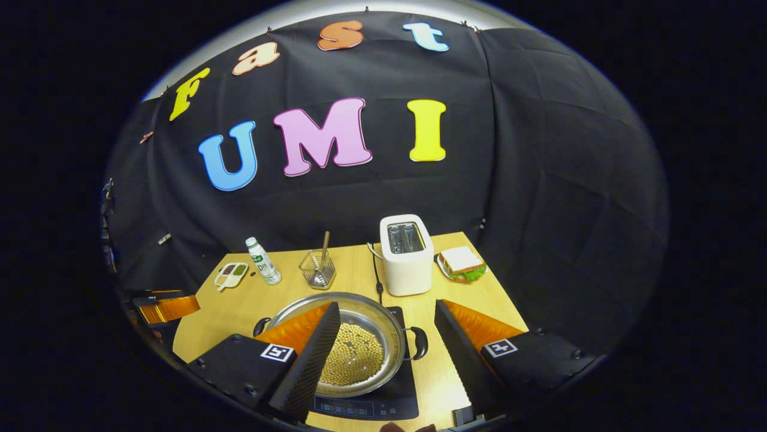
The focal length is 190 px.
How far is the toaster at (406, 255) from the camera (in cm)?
46.8
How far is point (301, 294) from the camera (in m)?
0.549
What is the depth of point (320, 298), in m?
0.390
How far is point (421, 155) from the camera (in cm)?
79.1
